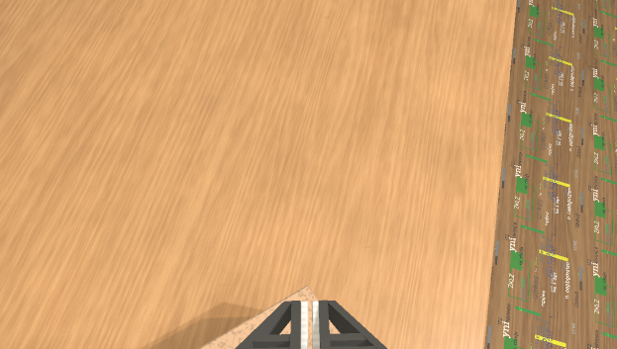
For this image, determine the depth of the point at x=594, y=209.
44.7 inches.
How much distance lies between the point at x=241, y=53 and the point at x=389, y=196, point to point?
Best guess: 5.6 inches.
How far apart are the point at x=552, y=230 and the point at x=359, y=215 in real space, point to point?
The distance is about 33.8 inches.
